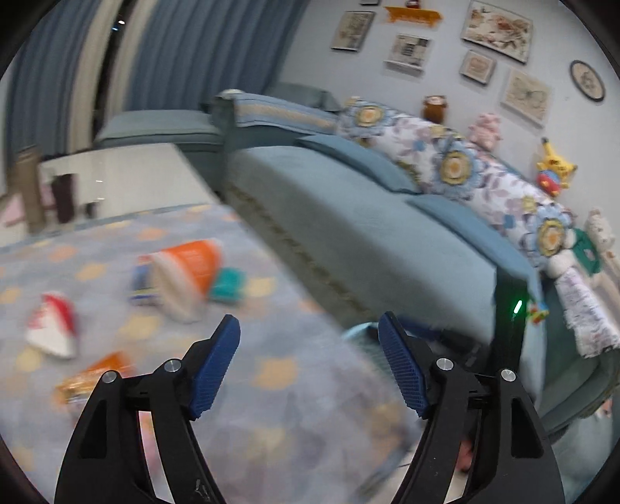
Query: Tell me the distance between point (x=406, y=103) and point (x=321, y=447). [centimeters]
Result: It's about 171.9 cm.
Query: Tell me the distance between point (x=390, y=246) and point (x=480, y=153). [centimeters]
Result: It's about 78.0 cm.
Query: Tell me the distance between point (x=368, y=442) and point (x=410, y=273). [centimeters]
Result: It's about 43.7 cm.
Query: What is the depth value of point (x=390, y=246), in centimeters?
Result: It's about 61.2 cm away.
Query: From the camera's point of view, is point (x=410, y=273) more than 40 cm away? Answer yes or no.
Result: Yes.
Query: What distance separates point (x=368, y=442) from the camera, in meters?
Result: It's roughly 0.211 m from the lens.
